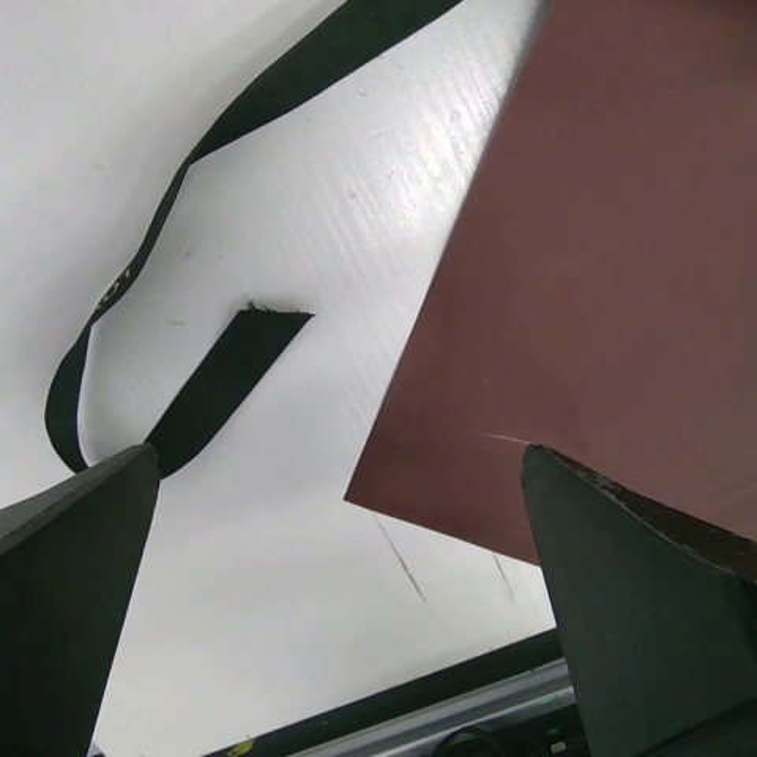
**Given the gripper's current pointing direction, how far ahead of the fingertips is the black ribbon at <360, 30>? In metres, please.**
0.155

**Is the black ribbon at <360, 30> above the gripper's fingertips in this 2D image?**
yes

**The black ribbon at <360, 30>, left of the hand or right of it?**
right

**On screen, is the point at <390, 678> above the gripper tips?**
no

